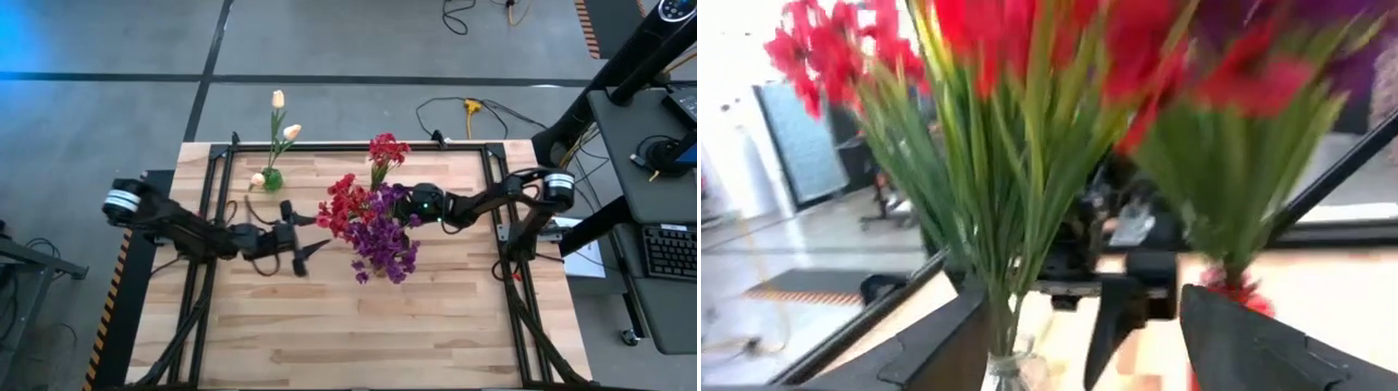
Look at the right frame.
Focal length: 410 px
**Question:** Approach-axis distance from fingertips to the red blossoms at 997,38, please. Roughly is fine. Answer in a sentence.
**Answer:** The red blossoms at 997,38 lies ahead of the gripper tips, along the gripper axis, by 4 centimetres.

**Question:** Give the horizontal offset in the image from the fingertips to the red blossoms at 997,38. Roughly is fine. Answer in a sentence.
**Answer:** I need to move sideways to line up with the red blossoms at 997,38, and the move is 3 centimetres to the left.

